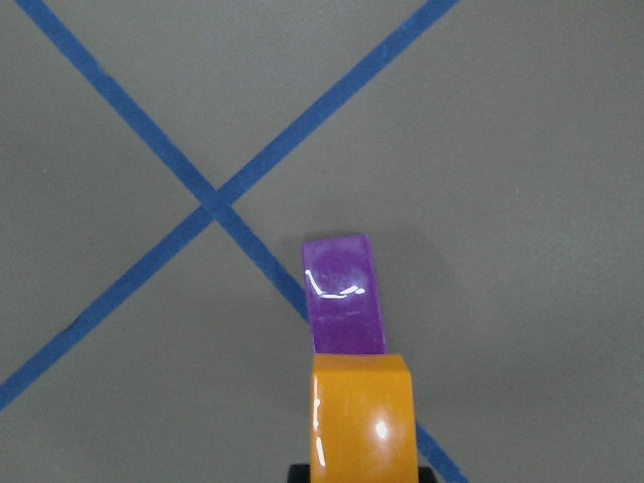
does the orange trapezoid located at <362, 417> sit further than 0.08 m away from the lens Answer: Yes
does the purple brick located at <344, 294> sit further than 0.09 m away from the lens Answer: Yes
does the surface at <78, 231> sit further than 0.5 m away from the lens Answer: No
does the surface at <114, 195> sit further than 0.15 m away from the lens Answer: Yes
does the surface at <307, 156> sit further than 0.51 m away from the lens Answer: No
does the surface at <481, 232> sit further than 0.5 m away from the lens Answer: No
